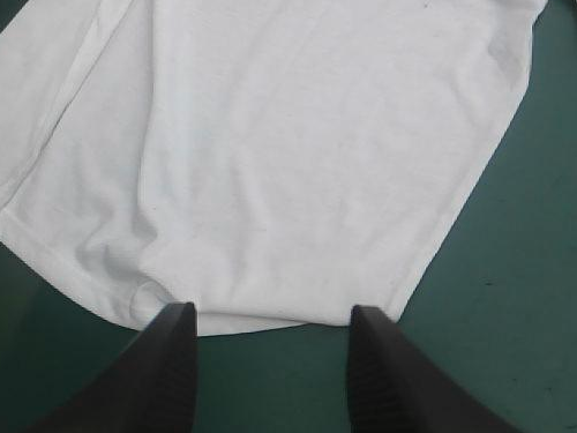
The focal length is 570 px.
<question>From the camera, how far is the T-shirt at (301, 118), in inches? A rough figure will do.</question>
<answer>16 inches.</answer>
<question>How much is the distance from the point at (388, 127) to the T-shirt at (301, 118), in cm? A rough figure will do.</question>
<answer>6 centimetres.</answer>
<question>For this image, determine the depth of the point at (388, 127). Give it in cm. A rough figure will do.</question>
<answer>40 centimetres.</answer>
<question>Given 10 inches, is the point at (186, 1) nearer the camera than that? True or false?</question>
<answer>False.</answer>
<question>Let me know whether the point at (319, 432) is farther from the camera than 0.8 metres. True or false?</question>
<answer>False.</answer>
